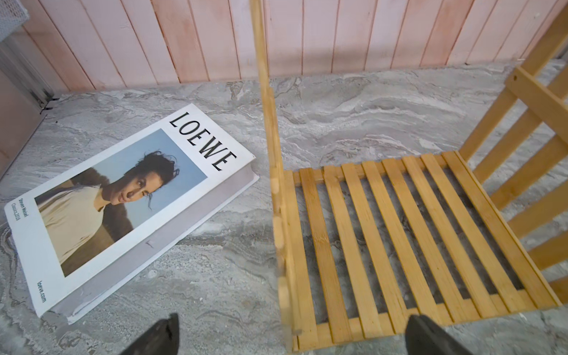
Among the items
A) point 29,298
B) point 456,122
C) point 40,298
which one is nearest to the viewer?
point 40,298

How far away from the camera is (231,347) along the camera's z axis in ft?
0.798

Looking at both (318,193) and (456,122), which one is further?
(456,122)

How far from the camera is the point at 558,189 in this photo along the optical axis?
0.230 metres

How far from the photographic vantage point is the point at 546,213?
0.243 m

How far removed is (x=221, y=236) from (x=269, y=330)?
0.122m

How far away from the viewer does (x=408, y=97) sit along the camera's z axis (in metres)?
0.466

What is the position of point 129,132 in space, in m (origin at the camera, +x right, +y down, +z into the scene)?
(-0.273, -0.074, 0.442)

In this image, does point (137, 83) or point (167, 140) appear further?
point (137, 83)

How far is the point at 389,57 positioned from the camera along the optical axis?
1.781 feet

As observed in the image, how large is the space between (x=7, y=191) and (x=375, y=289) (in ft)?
1.765

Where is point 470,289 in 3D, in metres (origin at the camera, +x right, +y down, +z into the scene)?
(0.195, 0.110, 0.242)

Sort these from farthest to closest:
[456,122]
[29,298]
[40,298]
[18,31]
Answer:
[18,31] → [456,122] → [29,298] → [40,298]

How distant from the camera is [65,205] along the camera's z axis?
307 millimetres

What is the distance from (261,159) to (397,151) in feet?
0.715

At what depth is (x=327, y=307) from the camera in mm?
237

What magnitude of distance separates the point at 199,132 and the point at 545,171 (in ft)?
1.382

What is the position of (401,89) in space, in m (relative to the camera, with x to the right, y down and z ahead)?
(0.233, -0.163, 0.481)

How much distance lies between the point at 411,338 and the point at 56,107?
0.665m

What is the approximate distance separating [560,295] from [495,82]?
1.339ft

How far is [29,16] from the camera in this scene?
1.519 feet

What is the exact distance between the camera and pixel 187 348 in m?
0.245

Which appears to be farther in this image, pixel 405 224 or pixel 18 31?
pixel 18 31
